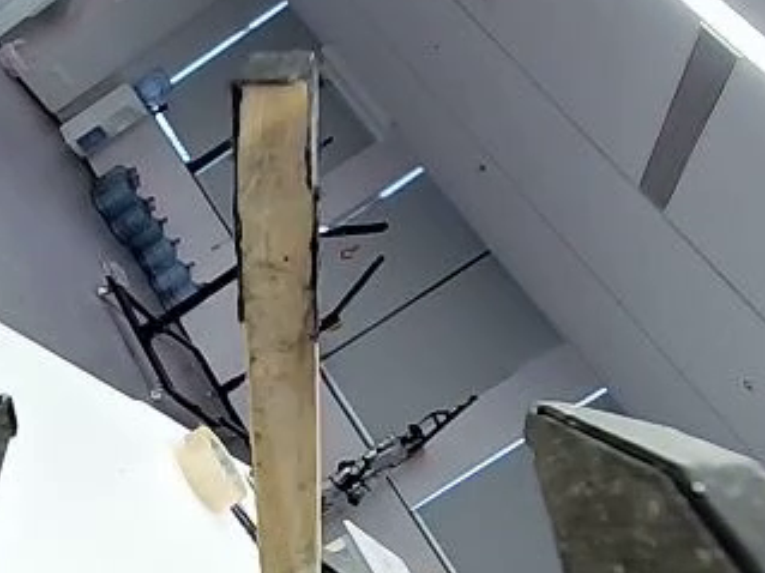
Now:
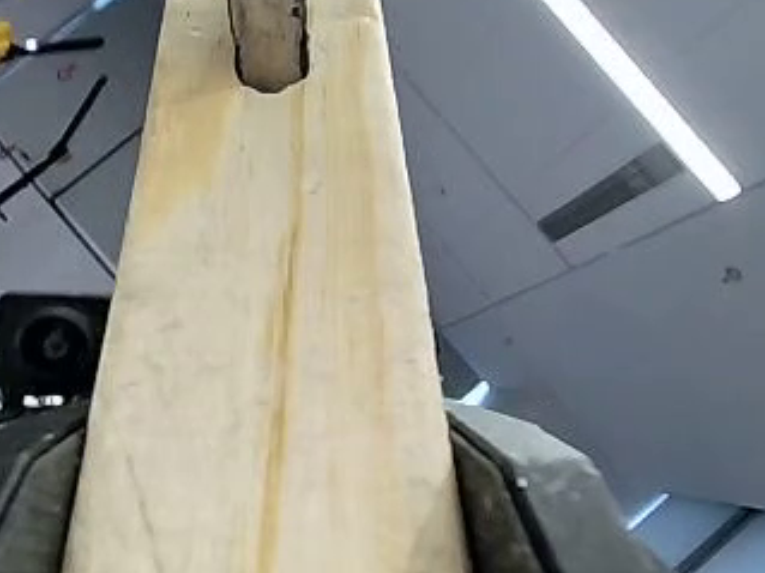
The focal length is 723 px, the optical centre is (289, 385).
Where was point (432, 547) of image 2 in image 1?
out of view
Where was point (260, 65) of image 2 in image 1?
moved
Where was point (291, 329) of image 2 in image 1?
out of view
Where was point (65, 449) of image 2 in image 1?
on the gripper
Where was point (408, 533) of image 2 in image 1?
out of view
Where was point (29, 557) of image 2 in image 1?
on the gripper
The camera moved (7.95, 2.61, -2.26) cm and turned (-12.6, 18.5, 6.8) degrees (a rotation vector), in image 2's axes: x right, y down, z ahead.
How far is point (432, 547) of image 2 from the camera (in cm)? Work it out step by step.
Match in image 1: out of view, so can't triangulate
Depth by eye ≈ 7.2 cm
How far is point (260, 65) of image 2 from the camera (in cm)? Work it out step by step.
Match in image 1: it moved, so can't triangulate
Depth by eye ≈ 11.0 cm
